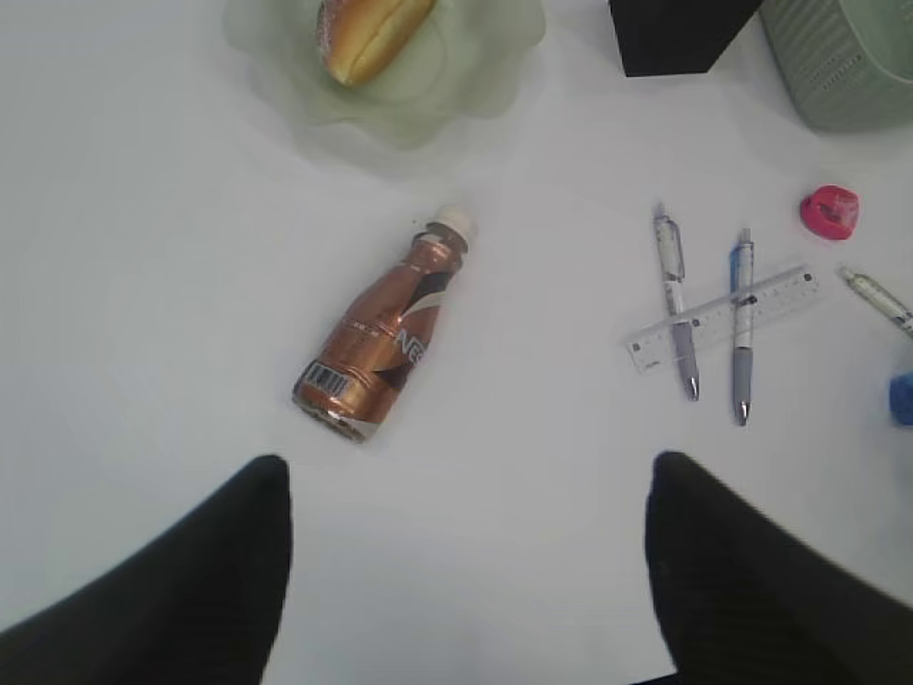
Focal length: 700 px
Query: how far to the bread from the fingertips
(in centimeters) Tell me briefly.
Result: The separation between the fingertips and the bread measures 42.3 centimetres.
